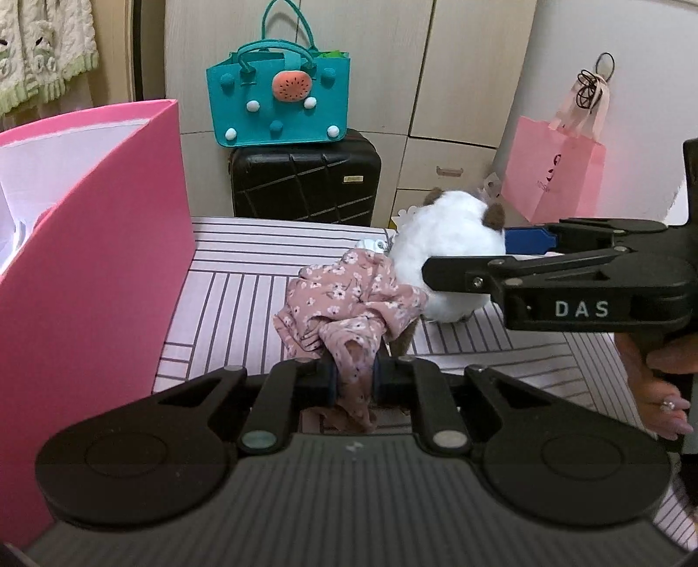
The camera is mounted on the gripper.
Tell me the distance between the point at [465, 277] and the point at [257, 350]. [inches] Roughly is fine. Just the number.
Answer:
5
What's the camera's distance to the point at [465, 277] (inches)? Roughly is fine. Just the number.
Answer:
6
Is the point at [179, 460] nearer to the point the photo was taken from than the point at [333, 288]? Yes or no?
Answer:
Yes
